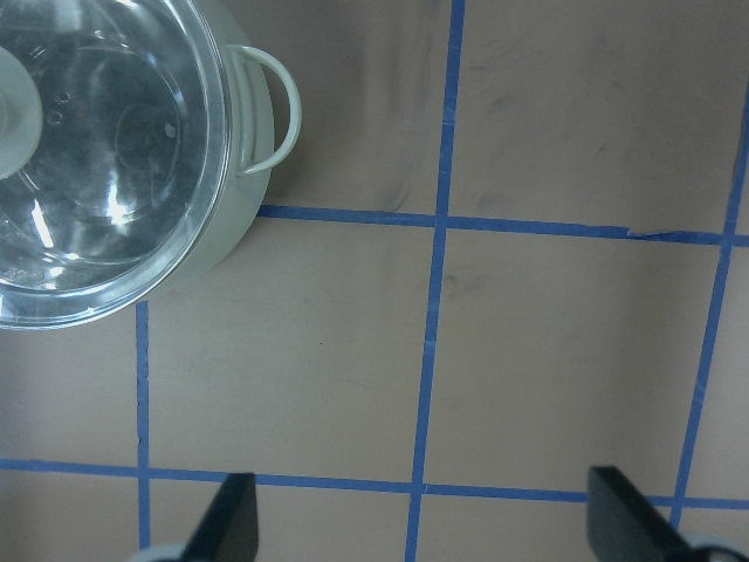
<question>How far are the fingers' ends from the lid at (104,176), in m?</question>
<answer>It measures 0.340 m.</answer>
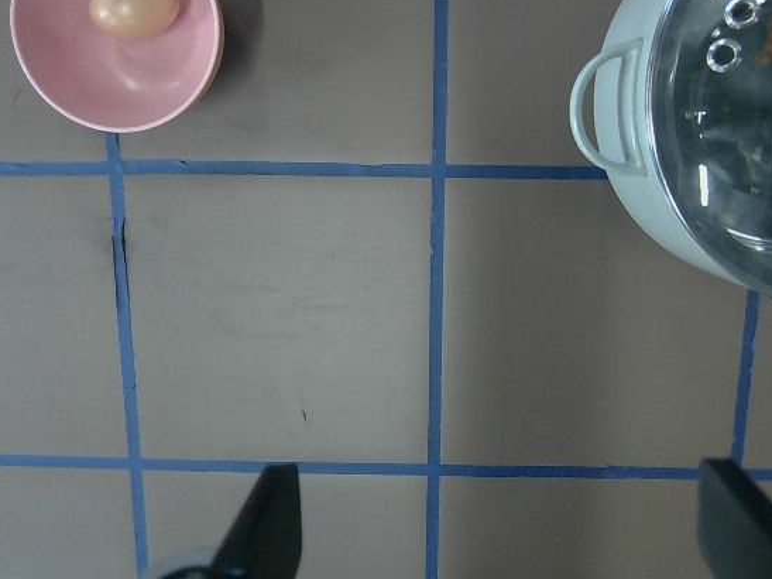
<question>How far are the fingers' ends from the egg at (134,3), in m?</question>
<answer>It measures 0.413 m.</answer>
